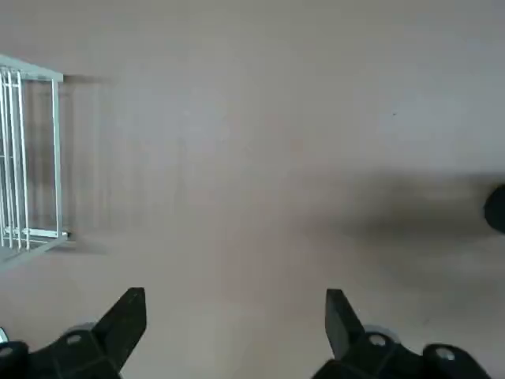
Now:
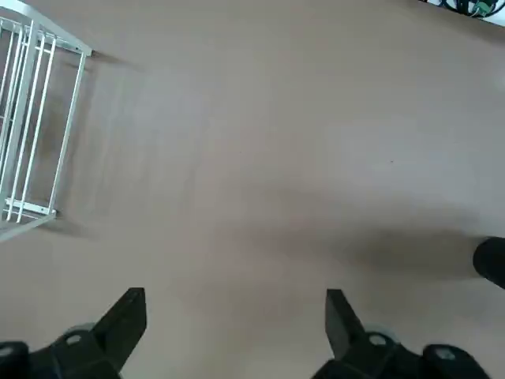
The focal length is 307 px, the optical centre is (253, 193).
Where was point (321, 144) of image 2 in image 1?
[306, 114]
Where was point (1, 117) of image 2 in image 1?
[3, 156]
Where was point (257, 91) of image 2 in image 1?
[226, 75]
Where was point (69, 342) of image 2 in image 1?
on the gripper
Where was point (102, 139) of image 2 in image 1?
[91, 157]
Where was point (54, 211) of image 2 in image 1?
[64, 233]
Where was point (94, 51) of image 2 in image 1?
[65, 76]
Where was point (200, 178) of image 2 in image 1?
[189, 177]
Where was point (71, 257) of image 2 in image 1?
[89, 274]
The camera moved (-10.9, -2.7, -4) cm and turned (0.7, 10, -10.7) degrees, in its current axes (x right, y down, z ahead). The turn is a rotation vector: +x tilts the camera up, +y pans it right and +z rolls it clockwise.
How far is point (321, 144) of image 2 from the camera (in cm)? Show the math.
In image 1: (306, 114)
Lens distortion: small
Corrected for the turn = (306, 114) rotated by (-0.7, -10, 10.7) degrees = (265, 125)
Disparity in x = 265 - 321 = -56 px
Pixels from centre = 265 - 253 = 12 px
Depth = (focal length · move right - pixels from centre · move ahead) / disparity = (307 · (-10.9) - 12 · (-4)) / (-56) = (-3346.3 - (-48)) / (-56) = -3298.3 / (-56) = 58.9 cm
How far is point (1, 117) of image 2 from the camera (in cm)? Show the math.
In image 1: (3, 156)
Lens distortion: small
Corrected for the turn = (3, 156) rotated by (-0.7, -10, 10.7) degrees = (-87, 94)
Disparity in x = -87 - 1 = -88 px
Pixels from centre = -87 - 253 = -340 px
Depth = (focal length · move right - pixels from centre · move ahead) / disparity = (307 · (-10.9) - (-340) · (-4)) / (-88) = (-3346.3 - 1360) / (-88) = -4706.3 / (-88) = 53.5 cm
